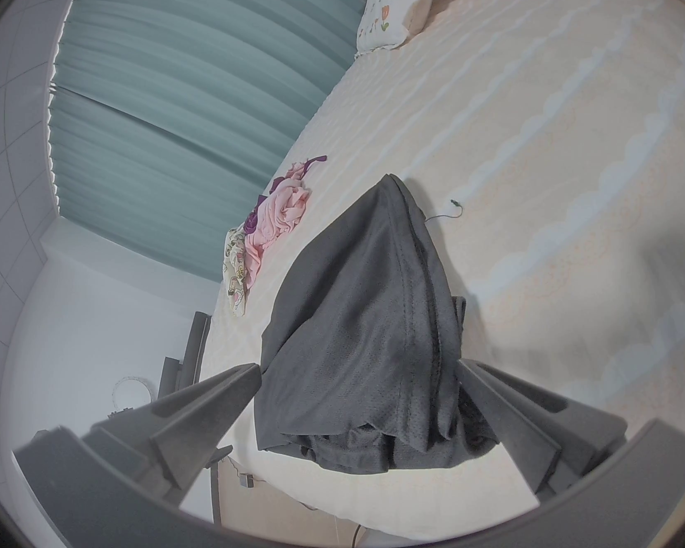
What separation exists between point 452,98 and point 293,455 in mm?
423

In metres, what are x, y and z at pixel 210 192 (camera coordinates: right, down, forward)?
(-1.184, -0.701, 1.655)

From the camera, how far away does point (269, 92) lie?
3.641 feet

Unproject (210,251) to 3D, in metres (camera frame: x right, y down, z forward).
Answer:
(-1.500, -0.242, 2.215)

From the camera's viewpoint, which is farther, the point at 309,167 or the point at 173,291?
the point at 173,291

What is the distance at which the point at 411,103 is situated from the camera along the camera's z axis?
0.801 ft

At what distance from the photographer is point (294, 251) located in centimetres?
40.9

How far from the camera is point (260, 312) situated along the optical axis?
0.461m

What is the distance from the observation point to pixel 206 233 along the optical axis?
6.598 ft

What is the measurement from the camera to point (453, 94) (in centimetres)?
17.9

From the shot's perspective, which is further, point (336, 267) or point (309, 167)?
point (309, 167)

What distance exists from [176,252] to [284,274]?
2.562m

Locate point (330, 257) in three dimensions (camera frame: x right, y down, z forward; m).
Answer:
(-0.012, -0.016, 0.210)

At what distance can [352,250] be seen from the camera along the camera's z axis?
0.207 m

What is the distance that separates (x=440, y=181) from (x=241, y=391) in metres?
0.204

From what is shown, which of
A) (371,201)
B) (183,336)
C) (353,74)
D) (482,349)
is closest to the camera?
(482,349)

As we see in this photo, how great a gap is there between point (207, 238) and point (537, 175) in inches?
99.74

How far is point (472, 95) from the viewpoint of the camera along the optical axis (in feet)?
0.512

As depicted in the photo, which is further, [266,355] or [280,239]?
[280,239]

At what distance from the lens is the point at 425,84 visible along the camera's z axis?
9.11 inches

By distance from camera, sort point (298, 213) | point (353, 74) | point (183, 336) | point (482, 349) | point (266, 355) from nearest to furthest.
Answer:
point (482, 349), point (266, 355), point (298, 213), point (353, 74), point (183, 336)

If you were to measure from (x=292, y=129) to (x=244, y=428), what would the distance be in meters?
1.678

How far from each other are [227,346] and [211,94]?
1.592 metres
